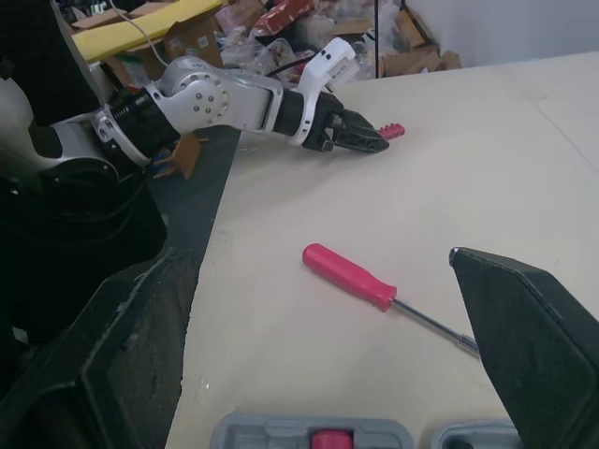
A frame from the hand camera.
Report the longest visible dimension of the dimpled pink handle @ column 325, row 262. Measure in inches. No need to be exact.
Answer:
Around 3 in, longest side.
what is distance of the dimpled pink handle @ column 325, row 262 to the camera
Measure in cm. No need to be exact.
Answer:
31 cm or so.
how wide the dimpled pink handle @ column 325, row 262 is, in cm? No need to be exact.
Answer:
It measures about 2 cm.
